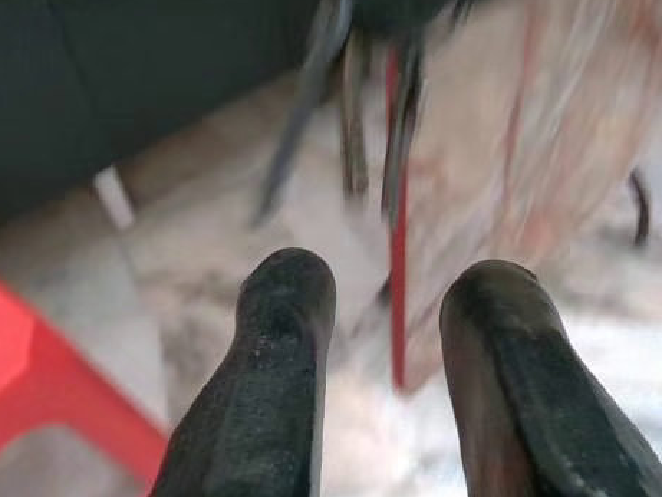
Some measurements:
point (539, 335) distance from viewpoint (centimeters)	7
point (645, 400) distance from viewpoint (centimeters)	90
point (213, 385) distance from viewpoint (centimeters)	7
